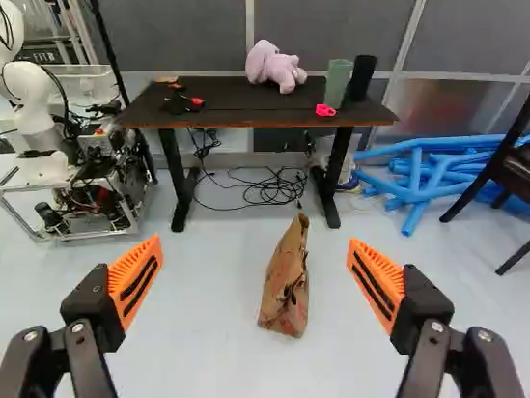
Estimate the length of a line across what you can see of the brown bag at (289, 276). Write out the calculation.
True size ≈ 47.7 cm
Edges: (280, 333), (301, 212)
Apparent size = sqrt((301 - 280)^2 + (333 - 212)^2) = 123 px
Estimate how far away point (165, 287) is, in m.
1.052
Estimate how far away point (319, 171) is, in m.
1.633
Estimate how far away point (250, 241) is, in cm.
125.2
